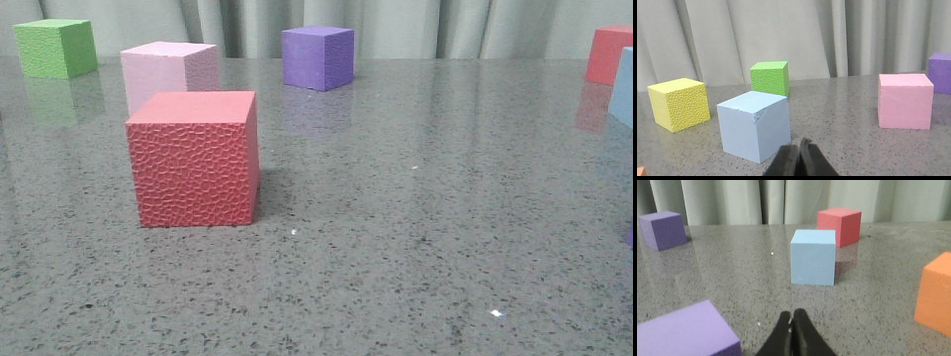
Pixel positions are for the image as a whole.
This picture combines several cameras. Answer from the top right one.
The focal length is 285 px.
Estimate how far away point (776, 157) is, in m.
0.107
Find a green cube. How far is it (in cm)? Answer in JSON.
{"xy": [769, 77], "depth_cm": 50.7}
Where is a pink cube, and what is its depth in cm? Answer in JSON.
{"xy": [905, 101], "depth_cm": 36.6}
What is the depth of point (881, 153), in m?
0.323
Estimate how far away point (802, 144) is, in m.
0.123
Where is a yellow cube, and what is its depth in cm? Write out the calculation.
Position in the image: (678, 104)
Edge pixels: (652, 111), (707, 98)
Size in pixels = √((707 - 652)² + (111 - 98)²) = 57 px
Physical size ≈ 8.6 cm
Distance = focal length · physical size / size in pixels = 285 · 8.6 / 57 = 43.0 cm
